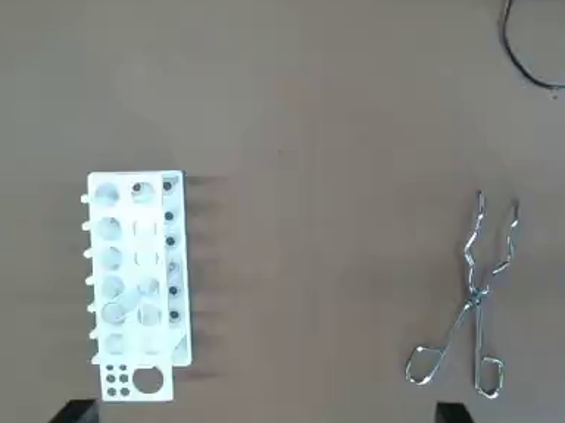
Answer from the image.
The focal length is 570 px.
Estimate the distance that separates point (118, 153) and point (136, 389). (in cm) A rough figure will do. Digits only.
25
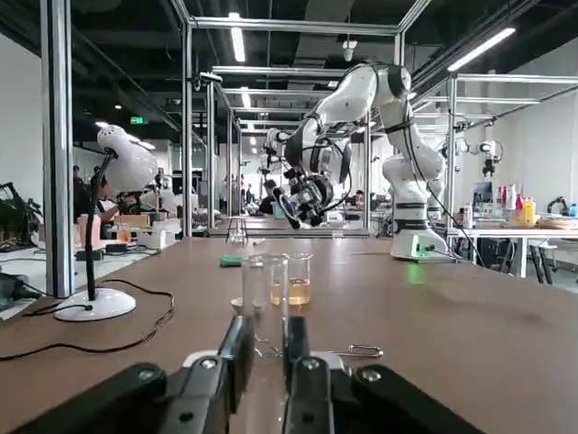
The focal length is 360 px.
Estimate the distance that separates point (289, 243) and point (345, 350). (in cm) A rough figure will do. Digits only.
126
